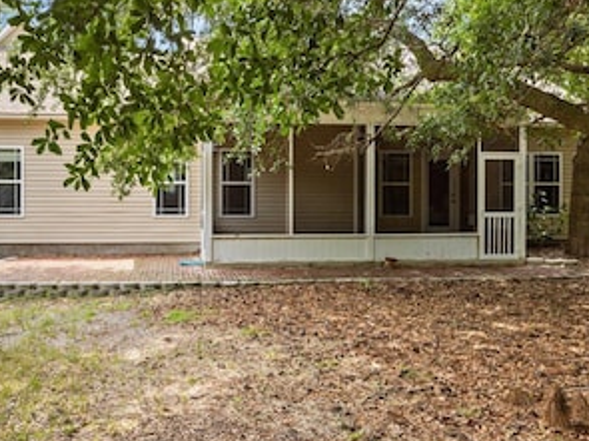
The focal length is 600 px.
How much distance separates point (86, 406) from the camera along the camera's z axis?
14.3 ft

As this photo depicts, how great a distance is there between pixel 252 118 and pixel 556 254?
9515 millimetres

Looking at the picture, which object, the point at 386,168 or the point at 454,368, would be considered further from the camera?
the point at 386,168

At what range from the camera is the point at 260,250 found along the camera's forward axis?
11009 millimetres

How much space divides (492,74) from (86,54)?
347 cm

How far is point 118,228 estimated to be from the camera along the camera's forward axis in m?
12.5

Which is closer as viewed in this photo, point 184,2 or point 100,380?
point 184,2

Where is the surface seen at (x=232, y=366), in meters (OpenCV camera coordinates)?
(-0.57, 1.29, 5.29)

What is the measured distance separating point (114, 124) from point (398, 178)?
11254 millimetres

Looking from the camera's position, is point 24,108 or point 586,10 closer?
point 586,10

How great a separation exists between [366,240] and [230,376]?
6496 mm

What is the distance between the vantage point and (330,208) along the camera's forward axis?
13.1 meters

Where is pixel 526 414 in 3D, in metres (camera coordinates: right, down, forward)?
(1.49, 1.26, 4.06)

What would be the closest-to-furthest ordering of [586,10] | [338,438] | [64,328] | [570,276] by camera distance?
[338,438] < [586,10] < [64,328] < [570,276]

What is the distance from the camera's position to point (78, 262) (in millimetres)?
11447

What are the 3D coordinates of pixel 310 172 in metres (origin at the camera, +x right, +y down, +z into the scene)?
(0.30, -1.02, 12.90)

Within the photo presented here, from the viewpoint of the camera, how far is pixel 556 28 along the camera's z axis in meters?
4.20

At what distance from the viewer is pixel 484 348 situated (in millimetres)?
5817

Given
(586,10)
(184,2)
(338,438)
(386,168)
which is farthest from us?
(386,168)

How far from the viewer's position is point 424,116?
28.7 feet

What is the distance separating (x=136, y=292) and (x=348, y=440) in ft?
19.3

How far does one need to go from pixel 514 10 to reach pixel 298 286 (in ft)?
18.5

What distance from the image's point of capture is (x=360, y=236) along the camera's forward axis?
36.9ft
